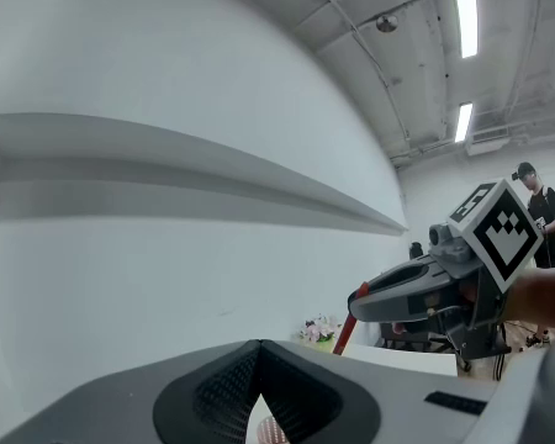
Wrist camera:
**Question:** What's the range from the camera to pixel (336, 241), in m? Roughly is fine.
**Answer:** 1.08 m.

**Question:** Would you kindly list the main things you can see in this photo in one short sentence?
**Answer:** I can see a grey gripper with a patterned marker cube, a red pen-like stick, some flowers, a person, white walls and ceiling lights.

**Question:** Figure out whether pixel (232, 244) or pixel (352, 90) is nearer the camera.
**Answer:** Pixel (232, 244).

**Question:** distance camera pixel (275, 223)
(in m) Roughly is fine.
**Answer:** 0.73 m.

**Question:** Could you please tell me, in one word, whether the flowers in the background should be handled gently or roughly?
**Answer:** Gently

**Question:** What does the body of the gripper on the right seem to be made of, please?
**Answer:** Hard grey plastic

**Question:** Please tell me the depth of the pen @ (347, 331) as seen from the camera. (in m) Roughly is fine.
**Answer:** 0.18 m.

